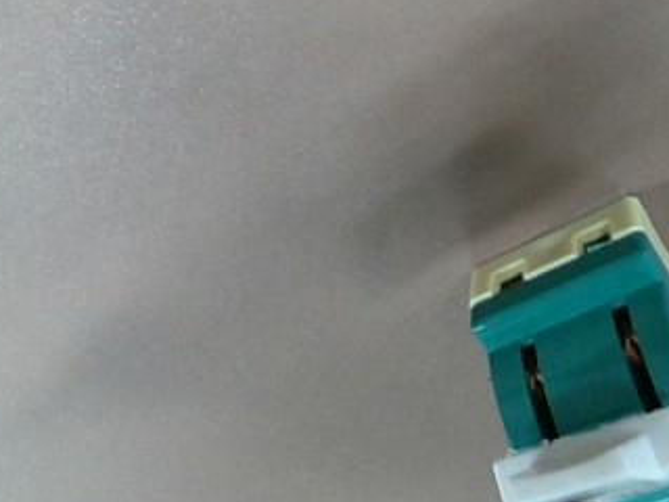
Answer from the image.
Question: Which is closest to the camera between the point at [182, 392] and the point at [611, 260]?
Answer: point at [611, 260]

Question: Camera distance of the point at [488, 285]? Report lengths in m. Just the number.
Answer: 0.192

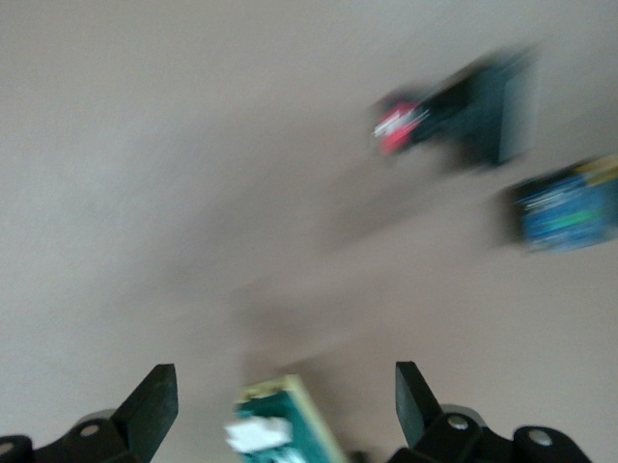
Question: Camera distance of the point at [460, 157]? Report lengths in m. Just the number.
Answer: 0.203

